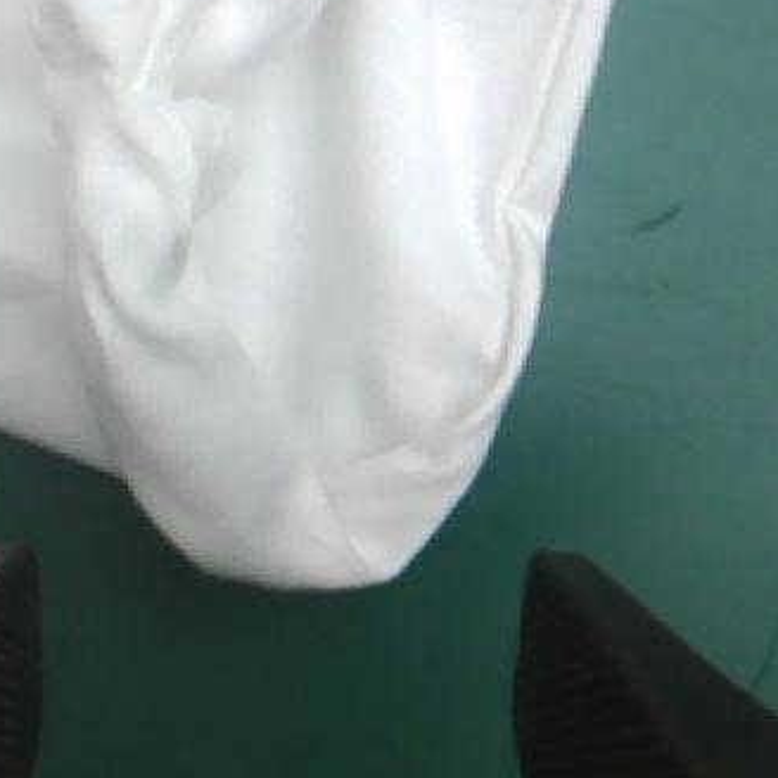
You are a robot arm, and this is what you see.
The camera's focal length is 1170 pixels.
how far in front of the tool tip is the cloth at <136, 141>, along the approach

0.043 metres

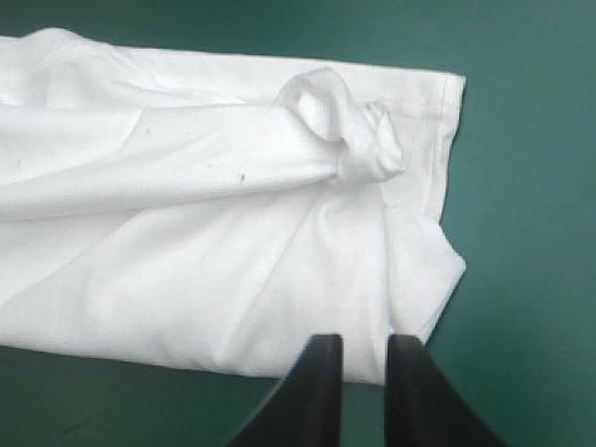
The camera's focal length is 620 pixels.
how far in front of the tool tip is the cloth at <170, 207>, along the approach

0.172 metres

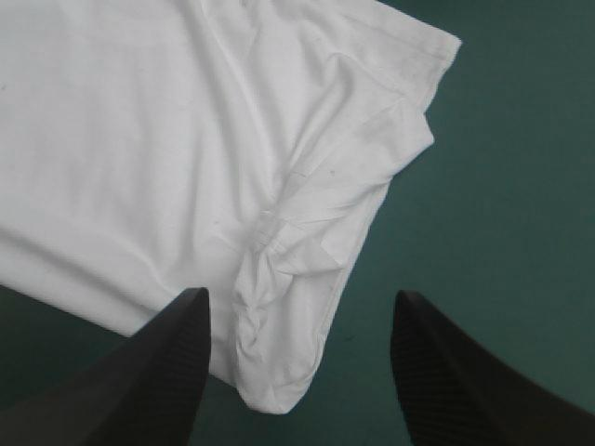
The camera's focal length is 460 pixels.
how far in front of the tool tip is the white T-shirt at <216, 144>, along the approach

0.239 metres

